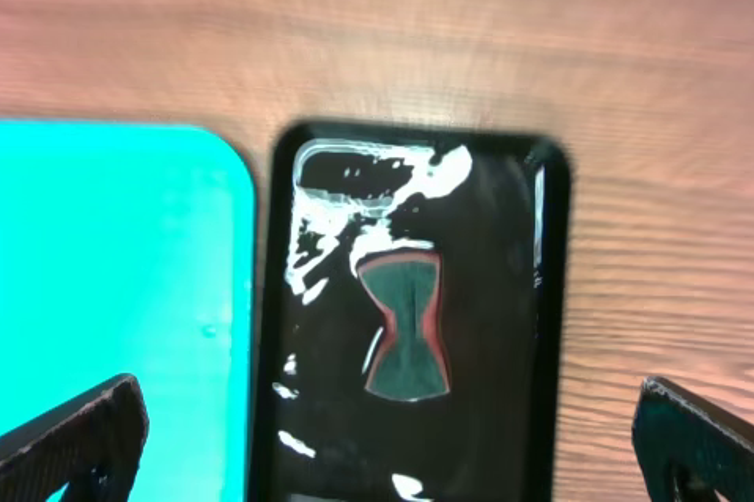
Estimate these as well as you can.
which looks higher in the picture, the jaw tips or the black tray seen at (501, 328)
The black tray seen at (501, 328) is higher in the picture.
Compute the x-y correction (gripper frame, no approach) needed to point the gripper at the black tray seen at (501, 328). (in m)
In gripper coordinates, pointing the fingers straight at the black tray seen at (501, 328) calls for a shift of 0.074 meters to the right and 0.136 meters down.
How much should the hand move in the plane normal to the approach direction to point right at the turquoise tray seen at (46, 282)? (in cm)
Move the gripper 23.7 centimeters to the left and 11.6 centimeters down.
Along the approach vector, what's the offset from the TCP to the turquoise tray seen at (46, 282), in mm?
226 millimeters along the approach axis.
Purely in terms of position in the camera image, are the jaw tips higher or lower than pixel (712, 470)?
In the camera image, the jaw tips appear higher than pixel (712, 470).
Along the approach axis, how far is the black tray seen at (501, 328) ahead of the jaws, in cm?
20.5 centimeters ahead.
